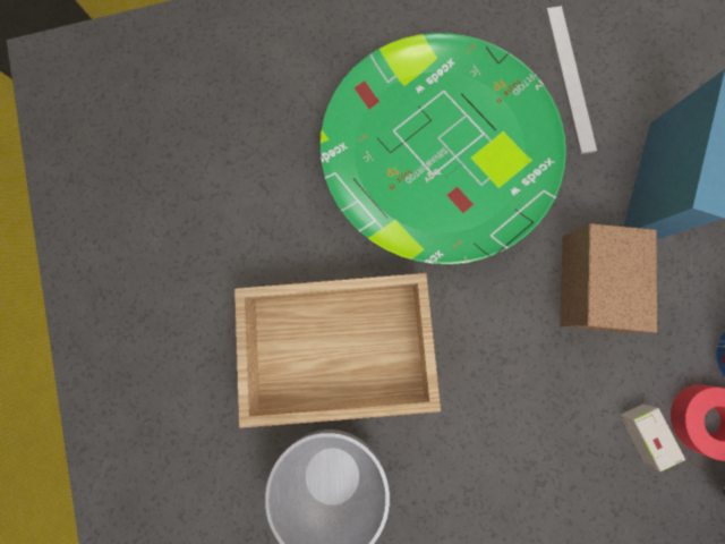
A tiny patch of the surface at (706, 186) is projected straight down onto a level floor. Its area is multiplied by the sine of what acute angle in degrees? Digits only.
90

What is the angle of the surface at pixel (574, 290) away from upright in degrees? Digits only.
0

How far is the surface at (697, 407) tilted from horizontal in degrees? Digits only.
0

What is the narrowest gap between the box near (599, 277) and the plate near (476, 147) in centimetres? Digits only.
3

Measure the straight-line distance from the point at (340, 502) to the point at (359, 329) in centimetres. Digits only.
17

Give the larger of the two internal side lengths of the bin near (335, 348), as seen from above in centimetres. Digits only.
16

